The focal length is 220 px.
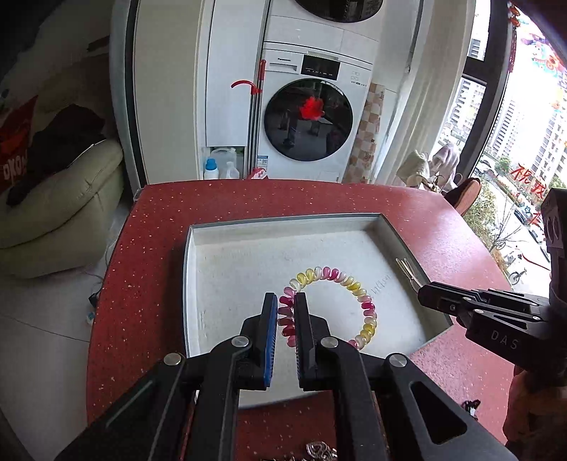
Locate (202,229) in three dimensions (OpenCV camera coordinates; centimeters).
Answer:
(-10.1, -0.3, 26.3)

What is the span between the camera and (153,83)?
0.581 meters

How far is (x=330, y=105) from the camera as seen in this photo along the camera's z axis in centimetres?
103.2

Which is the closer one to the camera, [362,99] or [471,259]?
[471,259]

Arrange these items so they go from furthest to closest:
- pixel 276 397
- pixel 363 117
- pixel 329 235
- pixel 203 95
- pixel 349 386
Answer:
1. pixel 363 117
2. pixel 203 95
3. pixel 329 235
4. pixel 276 397
5. pixel 349 386

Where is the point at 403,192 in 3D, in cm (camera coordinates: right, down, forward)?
(29.2, -9.6, 47.6)

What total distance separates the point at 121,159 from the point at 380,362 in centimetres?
109.3

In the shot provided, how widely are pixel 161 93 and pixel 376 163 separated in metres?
1.339

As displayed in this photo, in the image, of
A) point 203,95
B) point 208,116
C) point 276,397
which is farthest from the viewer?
point 208,116

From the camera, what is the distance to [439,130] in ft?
2.717

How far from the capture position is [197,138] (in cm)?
80.7

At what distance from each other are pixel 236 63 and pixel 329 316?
112.9 cm

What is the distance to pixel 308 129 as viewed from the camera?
1116 mm

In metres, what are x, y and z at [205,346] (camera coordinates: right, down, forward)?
(-0.078, 0.114, 0.186)

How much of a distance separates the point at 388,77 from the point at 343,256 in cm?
142.0

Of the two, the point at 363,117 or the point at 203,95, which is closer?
the point at 203,95

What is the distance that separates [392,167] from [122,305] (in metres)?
1.369

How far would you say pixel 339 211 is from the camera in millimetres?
381

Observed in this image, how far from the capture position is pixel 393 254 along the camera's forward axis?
0.999 ft

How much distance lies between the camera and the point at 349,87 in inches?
37.69

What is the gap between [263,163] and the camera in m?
1.226

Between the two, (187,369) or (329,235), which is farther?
(329,235)
